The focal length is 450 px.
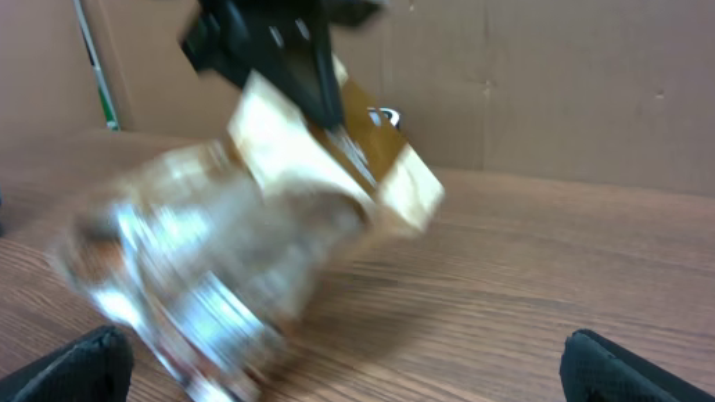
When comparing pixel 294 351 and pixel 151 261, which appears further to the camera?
pixel 294 351

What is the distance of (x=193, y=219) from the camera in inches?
9.28

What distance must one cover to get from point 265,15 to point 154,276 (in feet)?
0.523

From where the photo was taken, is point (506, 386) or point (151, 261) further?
point (506, 386)

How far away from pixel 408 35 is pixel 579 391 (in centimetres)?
58.1

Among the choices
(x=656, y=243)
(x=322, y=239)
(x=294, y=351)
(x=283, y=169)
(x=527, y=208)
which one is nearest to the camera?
(x=283, y=169)

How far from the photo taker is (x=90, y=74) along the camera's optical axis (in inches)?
40.20

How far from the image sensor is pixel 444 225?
0.511 m

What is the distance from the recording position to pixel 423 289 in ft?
1.350

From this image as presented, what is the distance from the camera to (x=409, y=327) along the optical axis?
369 mm

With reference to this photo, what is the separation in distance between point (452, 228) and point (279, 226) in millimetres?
295

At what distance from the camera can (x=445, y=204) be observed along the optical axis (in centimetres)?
55.5

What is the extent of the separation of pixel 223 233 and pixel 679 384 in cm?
20.9

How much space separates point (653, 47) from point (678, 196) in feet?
0.574

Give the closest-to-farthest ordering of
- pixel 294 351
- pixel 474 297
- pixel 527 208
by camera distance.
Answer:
pixel 294 351 < pixel 474 297 < pixel 527 208

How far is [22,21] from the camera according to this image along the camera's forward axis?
0.884m

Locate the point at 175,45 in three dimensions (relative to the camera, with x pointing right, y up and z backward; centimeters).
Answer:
(-34.4, 29.5, -82.9)

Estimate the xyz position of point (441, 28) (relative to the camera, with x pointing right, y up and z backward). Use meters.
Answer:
(0.110, 0.227, -0.583)

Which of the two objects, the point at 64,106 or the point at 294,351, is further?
the point at 64,106

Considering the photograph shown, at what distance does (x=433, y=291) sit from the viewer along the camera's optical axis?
1.334 ft

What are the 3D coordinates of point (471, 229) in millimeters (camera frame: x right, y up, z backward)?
(125, -31, -497)

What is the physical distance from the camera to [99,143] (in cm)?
90.5

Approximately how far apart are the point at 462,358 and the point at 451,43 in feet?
1.345
